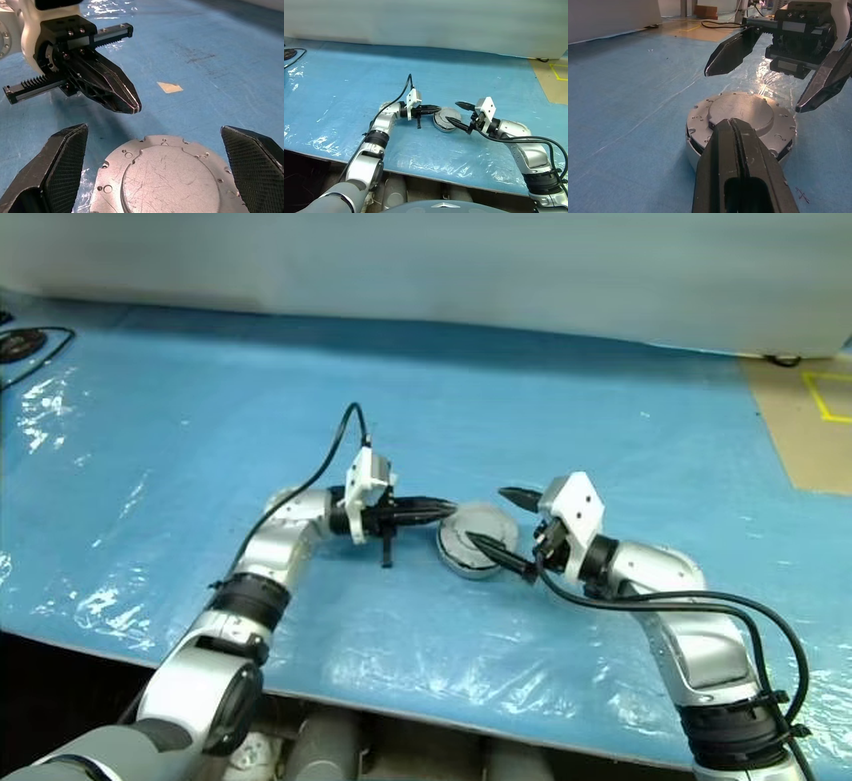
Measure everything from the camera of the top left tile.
What is the depth value of the spot at (222,197)? Answer in mm. A rough figure will do. 108 mm
I'm trying to figure out if the spot at (11,79) or the flat silver lid at pixel (172,183) is closer to the camera. Which? The flat silver lid at pixel (172,183)
So how far is the flat silver lid at pixel (172,183) from the small pale scrap at pixel (170,87)? Answer in mm. A rough figure will do. 184 mm
I need to know which of the small pale scrap at pixel (170,87) and the spot at (43,74) is farther from the camera. The small pale scrap at pixel (170,87)
What is the distance between the camera and the spot at (160,92)? Answer in mm. A rough figure will do. 267 mm
As seen in the photo, which lies farther from the camera: the spot at (114,37) or the spot at (97,77)? The spot at (114,37)
